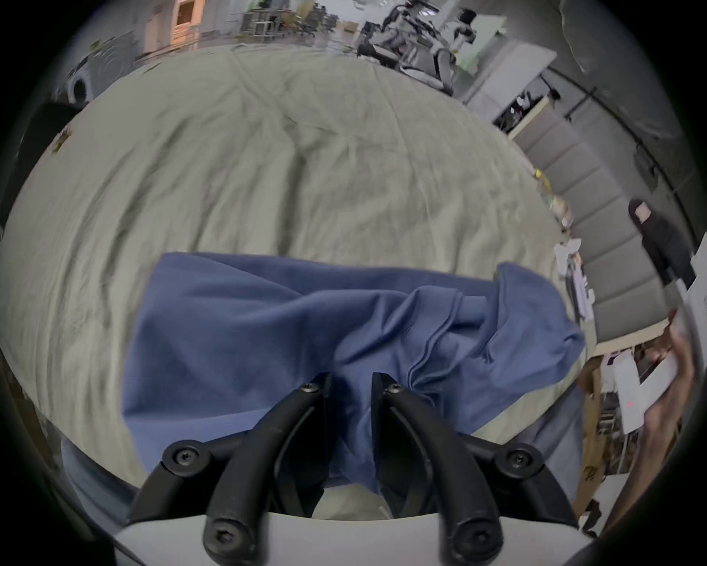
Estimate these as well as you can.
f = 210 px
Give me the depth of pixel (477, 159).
Looks like 35.8 cm.
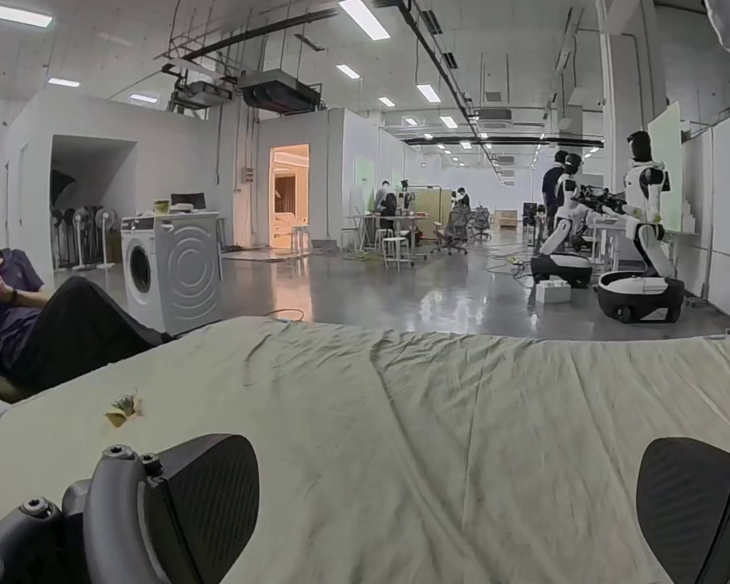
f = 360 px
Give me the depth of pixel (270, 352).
Looks like 94.3 cm.
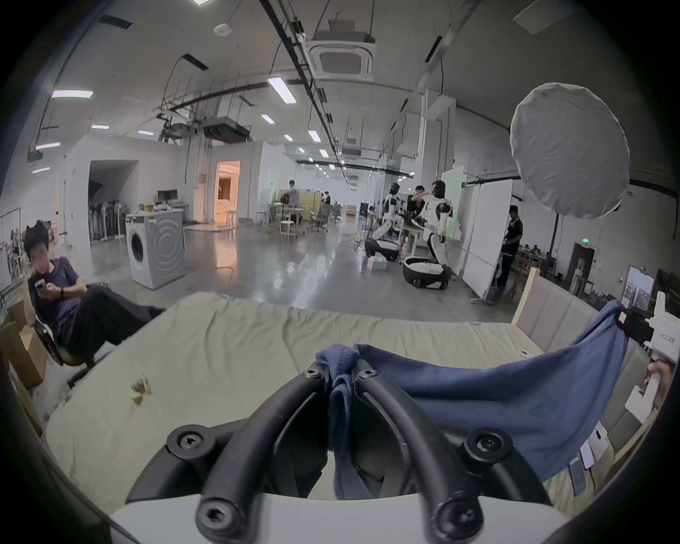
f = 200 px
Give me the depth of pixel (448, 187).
Looks like 354.2 cm.
